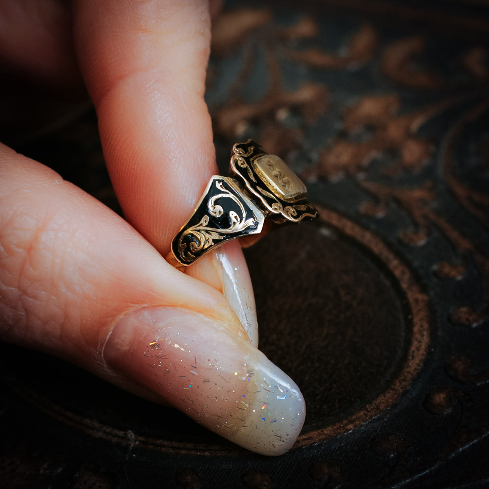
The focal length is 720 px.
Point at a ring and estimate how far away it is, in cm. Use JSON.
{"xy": [241, 203], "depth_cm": 8.2}
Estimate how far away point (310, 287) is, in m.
0.098
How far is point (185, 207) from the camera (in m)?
0.084
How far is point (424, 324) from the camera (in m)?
0.093
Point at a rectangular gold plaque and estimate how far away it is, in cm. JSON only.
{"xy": [279, 178], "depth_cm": 8.4}
